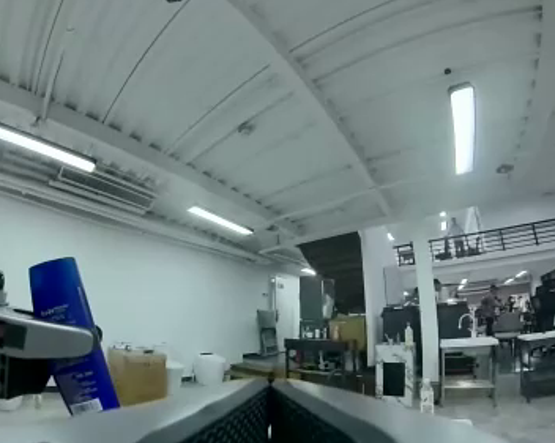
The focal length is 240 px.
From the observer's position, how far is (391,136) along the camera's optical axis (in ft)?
7.441

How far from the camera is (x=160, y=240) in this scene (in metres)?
3.930

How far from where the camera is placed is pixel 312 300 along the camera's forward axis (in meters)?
4.027

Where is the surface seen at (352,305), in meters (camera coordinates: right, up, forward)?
(1.597, -1.723, 4.696)

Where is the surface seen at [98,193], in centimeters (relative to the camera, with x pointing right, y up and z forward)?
(-233.1, 45.5, 274.3)

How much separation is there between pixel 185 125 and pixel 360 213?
112.55 inches

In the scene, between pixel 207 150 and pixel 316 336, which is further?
pixel 316 336

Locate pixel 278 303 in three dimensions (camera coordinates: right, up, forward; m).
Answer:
(0.022, -1.980, 5.549)

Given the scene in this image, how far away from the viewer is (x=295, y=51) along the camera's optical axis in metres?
1.559

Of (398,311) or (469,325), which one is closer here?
(469,325)

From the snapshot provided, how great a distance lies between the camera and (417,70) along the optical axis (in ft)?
5.177

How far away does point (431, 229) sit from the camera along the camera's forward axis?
25.273 feet

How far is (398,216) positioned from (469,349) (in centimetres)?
203.8

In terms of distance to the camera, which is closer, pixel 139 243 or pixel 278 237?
pixel 139 243

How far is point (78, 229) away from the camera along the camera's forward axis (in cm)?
292.6

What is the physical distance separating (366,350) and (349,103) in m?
3.302

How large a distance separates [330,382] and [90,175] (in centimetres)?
428.8

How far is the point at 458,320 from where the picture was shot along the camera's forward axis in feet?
8.265

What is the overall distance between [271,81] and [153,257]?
3.288m

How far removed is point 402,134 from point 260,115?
137.9cm

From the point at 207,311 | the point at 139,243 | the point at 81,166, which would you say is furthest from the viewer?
the point at 207,311

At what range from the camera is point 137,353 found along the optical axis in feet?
8.115

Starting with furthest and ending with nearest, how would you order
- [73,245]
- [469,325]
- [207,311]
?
[207,311] > [73,245] > [469,325]
